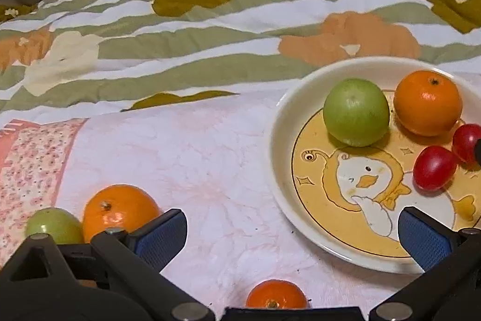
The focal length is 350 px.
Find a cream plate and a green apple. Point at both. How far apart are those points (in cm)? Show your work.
Cream plate: pixel (281, 154), depth ≈ 25.8 cm
Green apple: pixel (355, 113), depth ≈ 25.1 cm
Gap in the image plane ≈ 6.2 cm
Depth gap = 25.8 - 25.1 = 0.7 cm
Distance = sqrt(gap in the image plane^2 + depth gap^2) = sqrt(6.2^2 + 0.7^2) = 6.2 cm
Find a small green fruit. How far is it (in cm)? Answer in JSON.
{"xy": [54, 225], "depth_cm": 19.5}
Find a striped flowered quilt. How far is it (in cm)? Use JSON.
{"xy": [204, 29], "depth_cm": 73.4}
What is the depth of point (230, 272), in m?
0.219
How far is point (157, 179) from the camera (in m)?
0.274
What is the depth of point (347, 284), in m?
0.208
